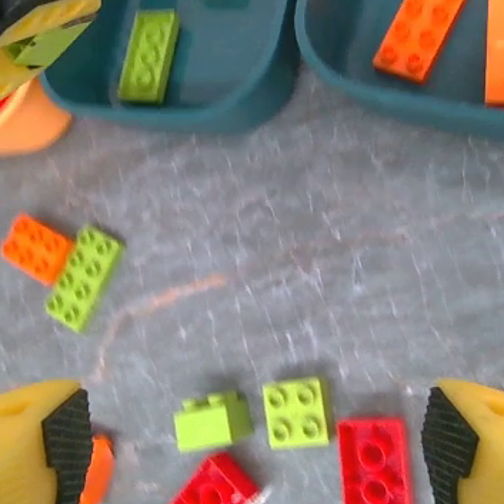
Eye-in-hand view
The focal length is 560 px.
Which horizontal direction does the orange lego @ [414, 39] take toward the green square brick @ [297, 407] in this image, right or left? left
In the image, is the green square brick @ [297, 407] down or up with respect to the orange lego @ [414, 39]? down
